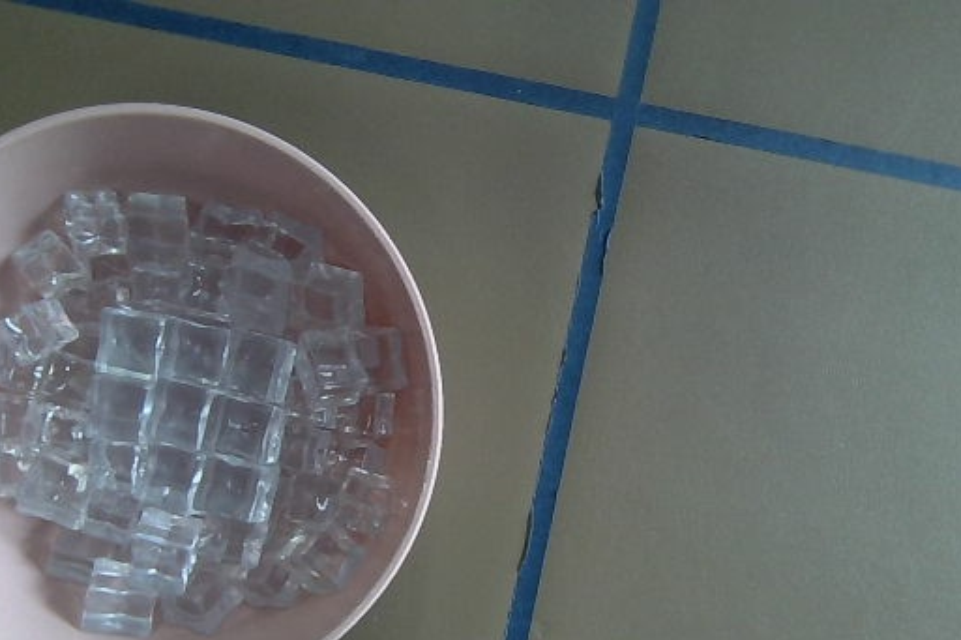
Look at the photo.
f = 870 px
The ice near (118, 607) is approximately twenty-six millimetres in width.
